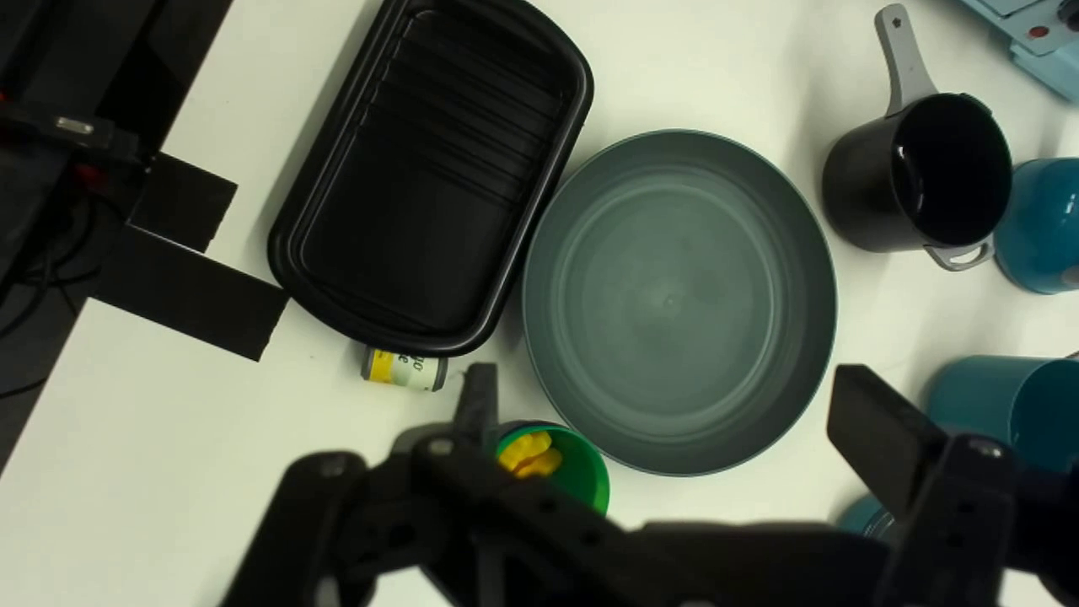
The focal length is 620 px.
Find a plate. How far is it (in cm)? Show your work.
Pixel: (671, 295)
Edge pixels: (679, 129), (679, 476)
Apparent size = 476 - 129 = 347 px
Real size ≈ 25.6 cm
Distance from the camera = focal length · real size / apparent size = 620 · 25.6 / 347 = 45.7 cm
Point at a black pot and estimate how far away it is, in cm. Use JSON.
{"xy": [918, 172], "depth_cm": 54.1}
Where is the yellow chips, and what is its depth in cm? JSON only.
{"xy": [528, 453], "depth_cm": 38.9}
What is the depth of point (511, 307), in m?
0.451
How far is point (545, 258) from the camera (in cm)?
44.6
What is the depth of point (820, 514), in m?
0.520
